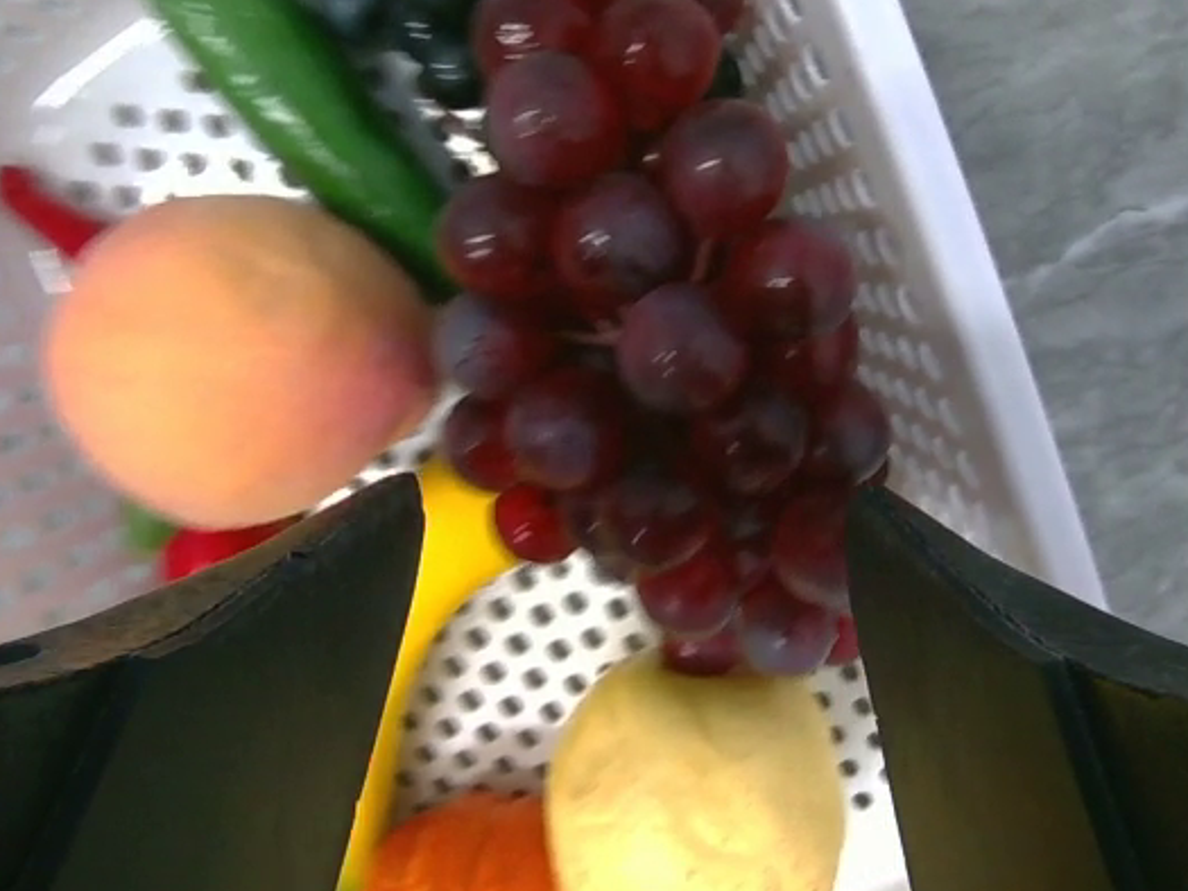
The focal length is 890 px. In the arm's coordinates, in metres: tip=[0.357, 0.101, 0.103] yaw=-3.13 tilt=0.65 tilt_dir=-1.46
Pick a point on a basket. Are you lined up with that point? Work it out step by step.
Basket: pixel (44, 66)
Where the gripper would land if it went straight down: (625, 501)
Offset right in the picture ≈ -0.154 m
Offset up in the picture ≈ 0.081 m
Picture right, in the arm's axes = (cos(yaw), sin(yaw)) = (cos(-3.13), sin(-3.13)) = (-1.000, -0.012)
Picture up, in the arm's axes = (-sin(yaw), cos(yaw)) = (0.012, -1.000)
Move = offset right × picture right + offset up × picture up = -0.154 × (-1.000, -0.012) + 0.081 × (0.012, -1.000) = (0.155, -0.079) m
New position = tip + move = (0.357, 0.101) + (0.155, -0.079) = (0.512, 0.022) m
Distance to move = √(0.155² + (-0.079)²) = 0.174 m
Lined up (within 0.02 m)? 0.174 ≥ 0.02, so no
